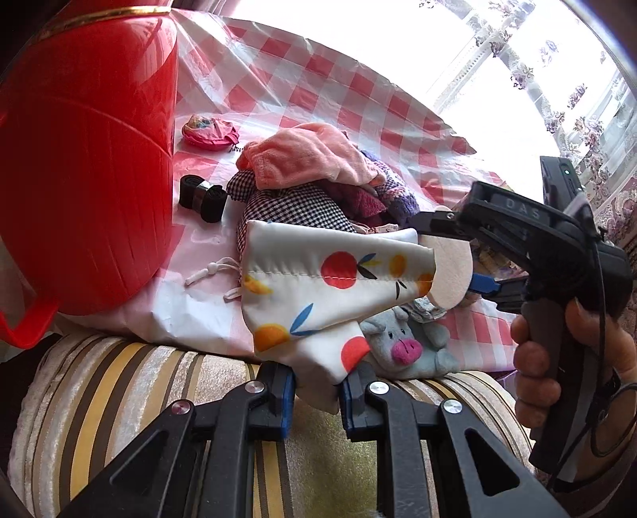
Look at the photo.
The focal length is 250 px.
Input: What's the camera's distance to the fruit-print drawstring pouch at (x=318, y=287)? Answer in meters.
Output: 0.093 m
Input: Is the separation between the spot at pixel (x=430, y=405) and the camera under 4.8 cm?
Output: nope
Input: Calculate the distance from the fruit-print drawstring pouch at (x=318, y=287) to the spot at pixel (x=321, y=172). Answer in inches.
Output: 4.8 in
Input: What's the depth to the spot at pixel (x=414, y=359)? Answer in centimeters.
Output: 17.5 cm
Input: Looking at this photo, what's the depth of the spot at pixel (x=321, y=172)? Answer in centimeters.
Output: 18.0 cm
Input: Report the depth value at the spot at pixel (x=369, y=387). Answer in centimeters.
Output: 7.8 cm
